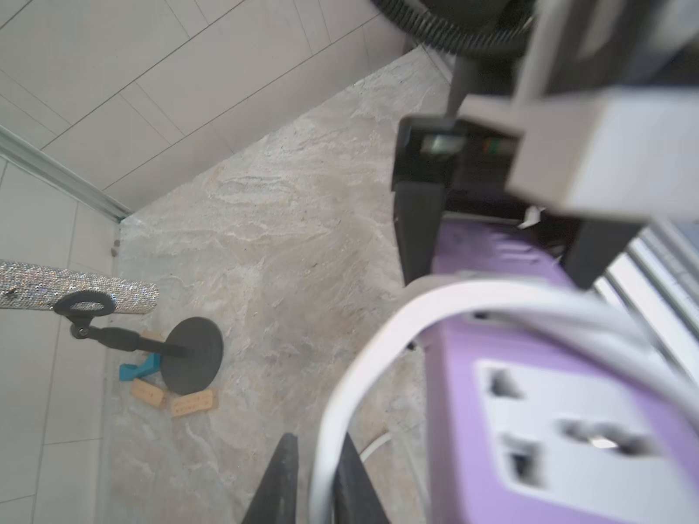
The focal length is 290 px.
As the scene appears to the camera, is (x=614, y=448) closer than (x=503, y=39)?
Yes

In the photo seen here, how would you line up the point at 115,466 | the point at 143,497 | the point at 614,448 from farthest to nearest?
the point at 115,466 > the point at 143,497 > the point at 614,448

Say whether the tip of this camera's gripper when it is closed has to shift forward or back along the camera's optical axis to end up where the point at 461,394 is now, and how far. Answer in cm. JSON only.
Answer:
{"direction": "back", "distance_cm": 2.5}

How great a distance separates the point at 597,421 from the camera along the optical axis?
2.59 inches

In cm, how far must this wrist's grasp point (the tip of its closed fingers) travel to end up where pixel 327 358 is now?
30.5

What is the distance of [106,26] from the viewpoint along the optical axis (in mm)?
413

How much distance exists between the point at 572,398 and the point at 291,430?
366 mm

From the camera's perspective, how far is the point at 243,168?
57.5 centimetres

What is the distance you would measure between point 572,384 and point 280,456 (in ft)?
0.24

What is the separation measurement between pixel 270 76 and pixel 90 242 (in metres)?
0.48

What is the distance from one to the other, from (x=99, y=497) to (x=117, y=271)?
37.7cm

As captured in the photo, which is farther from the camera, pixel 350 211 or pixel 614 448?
pixel 350 211

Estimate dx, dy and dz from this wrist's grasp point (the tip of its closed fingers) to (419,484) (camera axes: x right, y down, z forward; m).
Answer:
(0.083, 0.167, 0.219)

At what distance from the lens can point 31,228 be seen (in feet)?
1.48

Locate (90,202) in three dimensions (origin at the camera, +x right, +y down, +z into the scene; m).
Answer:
(-0.554, -0.120, 0.570)

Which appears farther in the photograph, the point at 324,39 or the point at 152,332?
the point at 324,39

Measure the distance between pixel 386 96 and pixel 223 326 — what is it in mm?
467

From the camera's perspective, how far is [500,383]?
0.242ft

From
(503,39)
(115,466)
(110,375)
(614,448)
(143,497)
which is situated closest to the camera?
(614,448)

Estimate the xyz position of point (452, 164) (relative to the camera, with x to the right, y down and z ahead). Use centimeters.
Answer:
(4.4, -4.0, 13.7)

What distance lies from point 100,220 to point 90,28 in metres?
0.34

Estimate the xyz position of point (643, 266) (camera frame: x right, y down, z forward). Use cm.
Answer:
(30.5, 0.5, 34.7)

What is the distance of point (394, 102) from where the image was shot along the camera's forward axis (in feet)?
1.75

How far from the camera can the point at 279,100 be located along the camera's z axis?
23.46 inches

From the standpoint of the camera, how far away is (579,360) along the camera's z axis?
7.9cm

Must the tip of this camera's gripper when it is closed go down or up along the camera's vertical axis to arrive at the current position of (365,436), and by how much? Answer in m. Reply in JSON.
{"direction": "down", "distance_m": 0.139}

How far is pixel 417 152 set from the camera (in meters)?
0.14
